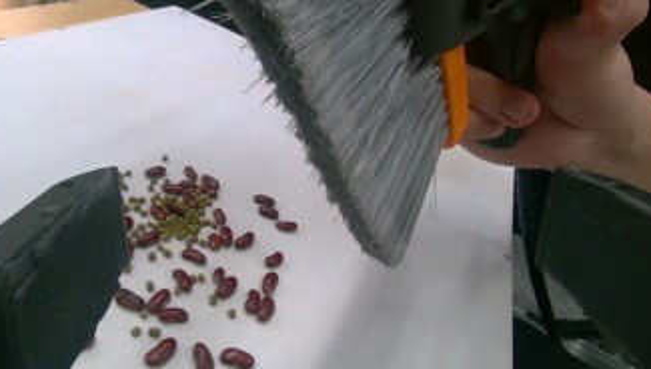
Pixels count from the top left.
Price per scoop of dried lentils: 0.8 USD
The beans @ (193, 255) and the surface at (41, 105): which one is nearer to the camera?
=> The beans @ (193, 255).
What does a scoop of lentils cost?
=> A scoop of lentils costs 0.8 USD.
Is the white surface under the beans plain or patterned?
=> The white surface is plain, with no printed pattern.
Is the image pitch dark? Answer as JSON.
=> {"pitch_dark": false}
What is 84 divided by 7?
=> 84 divided by 7 is 12.
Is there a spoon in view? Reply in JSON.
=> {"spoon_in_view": false}
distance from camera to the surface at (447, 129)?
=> 0.181 metres.
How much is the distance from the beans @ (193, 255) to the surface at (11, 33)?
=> 0.372 metres.
